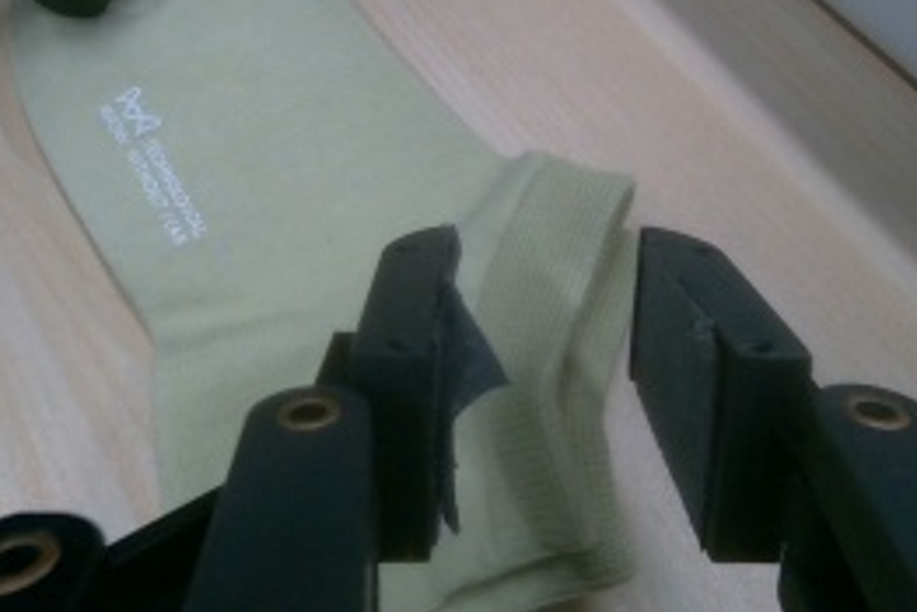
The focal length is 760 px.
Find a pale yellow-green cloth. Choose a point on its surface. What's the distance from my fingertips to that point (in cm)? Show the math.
Where the fingertips would meet: pixel (534, 282), depth ≈ 11.2 cm
Pale yellow-green cloth: pixel (257, 148), depth ≈ 16.8 cm
Forward = object depth − fingertip depth = 16.8 − 11.2 = 5.6 cm
Right of the fingertips ≈ -5.7 cm
Down from the fingertips ≈ -2.6 cm
Total distance = √(forward² + right² + down²) = √(5.6² + (-5.7)² + (-2.6)²) = 8.4 cm
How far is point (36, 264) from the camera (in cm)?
15.8
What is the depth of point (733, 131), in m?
0.17
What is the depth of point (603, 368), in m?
0.13
